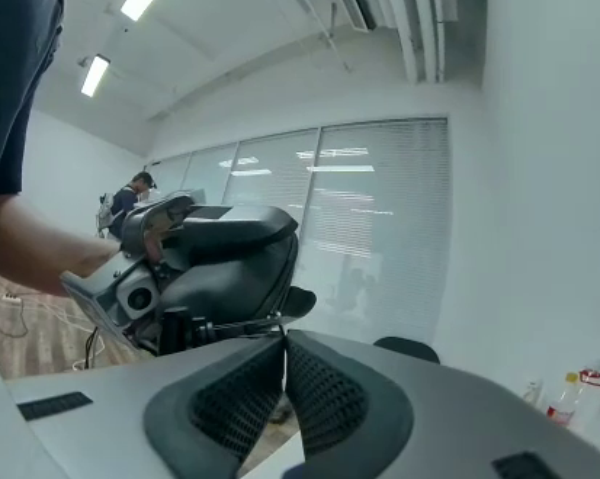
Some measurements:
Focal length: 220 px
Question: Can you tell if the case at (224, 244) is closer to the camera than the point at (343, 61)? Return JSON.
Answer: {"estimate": true}

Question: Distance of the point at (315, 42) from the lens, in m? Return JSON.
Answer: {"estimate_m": 1.970}

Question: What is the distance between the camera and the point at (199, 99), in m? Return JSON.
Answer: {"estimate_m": 3.172}

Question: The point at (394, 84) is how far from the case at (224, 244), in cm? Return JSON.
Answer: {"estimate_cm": 219.3}

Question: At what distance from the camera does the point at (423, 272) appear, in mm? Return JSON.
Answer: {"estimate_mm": 1345}

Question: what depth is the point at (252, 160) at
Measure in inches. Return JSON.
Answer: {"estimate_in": 91.2}

